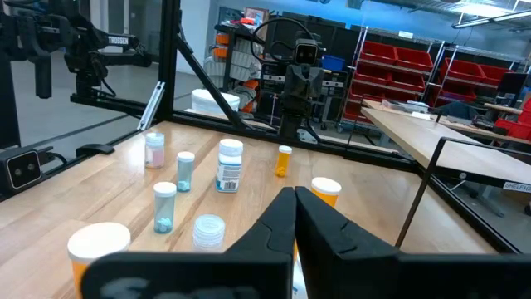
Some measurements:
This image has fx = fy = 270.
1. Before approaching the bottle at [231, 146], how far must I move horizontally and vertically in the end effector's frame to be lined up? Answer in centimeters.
The gripper should go 6.9 cm left and 9.1 cm down.
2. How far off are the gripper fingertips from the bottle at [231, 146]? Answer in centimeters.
It measures 33.6 cm.
